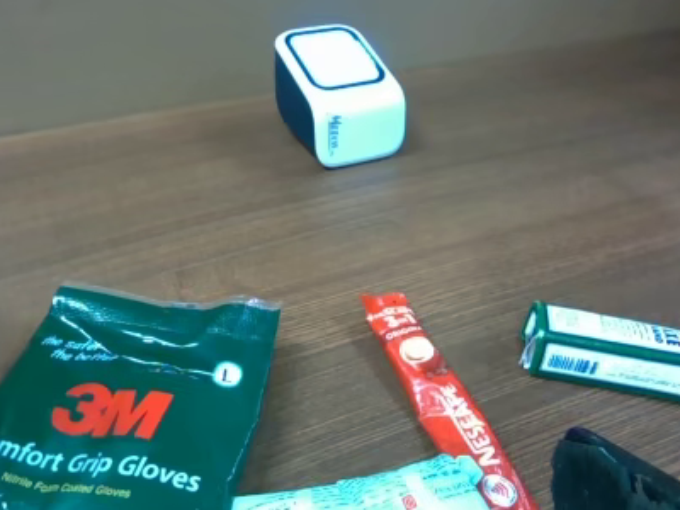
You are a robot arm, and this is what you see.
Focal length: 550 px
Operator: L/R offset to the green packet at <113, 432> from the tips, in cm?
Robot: Approximately 7 cm to the left.
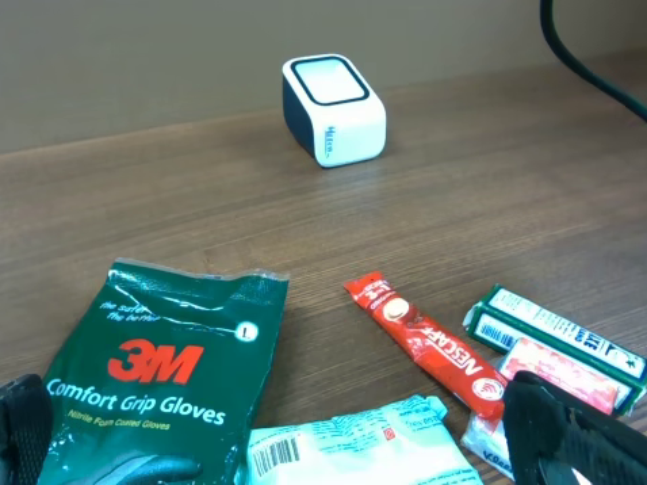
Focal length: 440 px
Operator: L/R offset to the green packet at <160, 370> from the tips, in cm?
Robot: Approximately 7 cm to the left.
